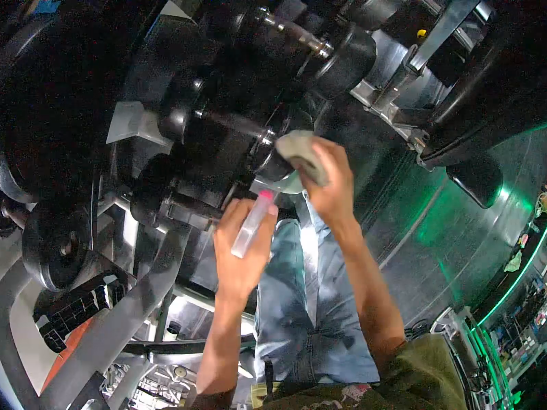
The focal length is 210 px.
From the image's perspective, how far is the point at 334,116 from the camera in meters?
0.865

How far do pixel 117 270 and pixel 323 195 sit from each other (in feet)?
4.048

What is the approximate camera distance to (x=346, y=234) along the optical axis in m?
0.305

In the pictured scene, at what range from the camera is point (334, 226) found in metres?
0.306

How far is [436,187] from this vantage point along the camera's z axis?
0.960m

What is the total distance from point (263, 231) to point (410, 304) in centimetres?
178.7

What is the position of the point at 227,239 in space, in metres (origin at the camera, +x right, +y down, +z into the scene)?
(-0.055, 0.041, 0.244)

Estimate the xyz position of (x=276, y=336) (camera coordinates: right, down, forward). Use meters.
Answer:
(0.011, 0.337, 0.465)

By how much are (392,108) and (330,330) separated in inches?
35.07

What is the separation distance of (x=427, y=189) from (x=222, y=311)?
48.22 inches

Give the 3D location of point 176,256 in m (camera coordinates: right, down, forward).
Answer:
(-0.444, 0.234, 0.872)

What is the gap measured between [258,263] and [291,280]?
0.493 meters

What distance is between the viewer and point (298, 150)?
28.3 cm

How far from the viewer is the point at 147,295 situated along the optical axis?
617mm

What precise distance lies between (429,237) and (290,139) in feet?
4.414

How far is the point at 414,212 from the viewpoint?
1029 millimetres

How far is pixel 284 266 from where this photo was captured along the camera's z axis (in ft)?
2.461

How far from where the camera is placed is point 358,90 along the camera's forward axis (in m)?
0.742
